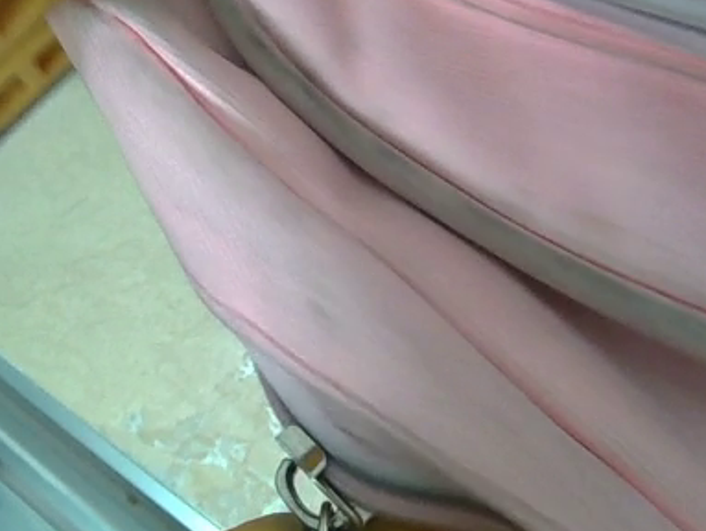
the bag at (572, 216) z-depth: 9.2 centimeters
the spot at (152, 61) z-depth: 9.3 centimeters
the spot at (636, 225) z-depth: 9.1 centimeters
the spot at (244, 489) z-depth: 20.5 centimeters
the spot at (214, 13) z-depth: 10.3 centimeters
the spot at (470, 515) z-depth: 8.3 centimeters
